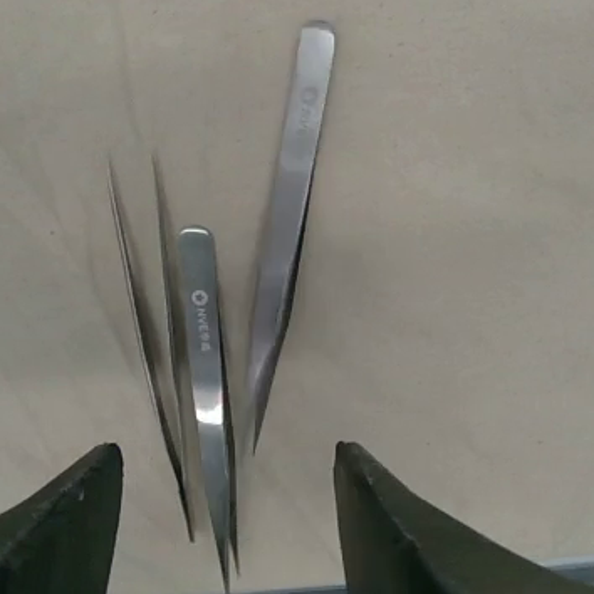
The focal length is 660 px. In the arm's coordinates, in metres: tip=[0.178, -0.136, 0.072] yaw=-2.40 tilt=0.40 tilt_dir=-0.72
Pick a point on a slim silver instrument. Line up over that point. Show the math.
Slim silver instrument: at (282, 242)
Spot straight below the gripper: (245, 341)
Offset right in the picture ≈ 0.011 m
Offset up in the picture ≈ 0.032 m
Picture right, in the arm's axes = (cos(yaw), sin(yaw)) = (cos(-2.40), sin(-2.40)) = (-0.737, -0.675)
Picture up, in the arm's axes = (-sin(yaw), cos(yaw)) = (0.675, -0.737)
Move = offset right × picture right + offset up × picture up = 0.011 × (-0.737, -0.675) + 0.032 × (0.675, -0.737) = (0.013, -0.031) m
Goal = tip + move = (0.178, -0.136) + (0.013, -0.031) = (0.191, -0.167) m
Length of the move = √(0.013² + (-0.031)²) = 0.034 m
Lined up to begin with (within 0.02 m)? 0.034 ≥ 0.02, so no
